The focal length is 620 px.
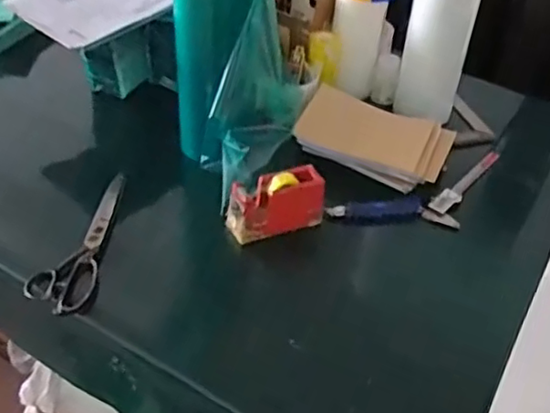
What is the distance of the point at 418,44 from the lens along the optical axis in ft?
3.450

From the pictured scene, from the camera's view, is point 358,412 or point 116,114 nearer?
point 358,412

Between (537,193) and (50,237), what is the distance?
122.2 cm

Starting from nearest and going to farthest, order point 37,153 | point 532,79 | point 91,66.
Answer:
point 91,66
point 37,153
point 532,79

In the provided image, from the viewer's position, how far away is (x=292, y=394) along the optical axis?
1.013 m

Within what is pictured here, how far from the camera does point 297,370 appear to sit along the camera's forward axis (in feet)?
3.327

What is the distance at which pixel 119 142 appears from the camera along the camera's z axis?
4.014 feet

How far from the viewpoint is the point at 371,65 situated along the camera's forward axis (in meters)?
1.151

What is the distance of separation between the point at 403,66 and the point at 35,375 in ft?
3.017

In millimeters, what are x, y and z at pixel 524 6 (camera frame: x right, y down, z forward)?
(683, -547, 1679)

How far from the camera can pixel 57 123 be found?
138.6cm

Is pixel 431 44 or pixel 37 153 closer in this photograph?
pixel 431 44

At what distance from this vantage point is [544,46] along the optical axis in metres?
1.670

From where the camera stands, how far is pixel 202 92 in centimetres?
95.7

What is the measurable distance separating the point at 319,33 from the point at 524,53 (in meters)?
0.888

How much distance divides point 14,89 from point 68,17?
388 mm

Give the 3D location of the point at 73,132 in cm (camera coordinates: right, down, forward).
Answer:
(-45.3, -16.7, 141.9)

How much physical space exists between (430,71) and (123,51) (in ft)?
1.759

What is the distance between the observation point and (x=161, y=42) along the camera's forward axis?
3.806ft

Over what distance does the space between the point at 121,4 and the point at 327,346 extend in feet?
2.160

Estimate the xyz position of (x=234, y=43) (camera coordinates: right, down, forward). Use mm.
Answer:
(-58, -235, 901)

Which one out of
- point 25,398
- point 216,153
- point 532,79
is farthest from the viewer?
point 532,79
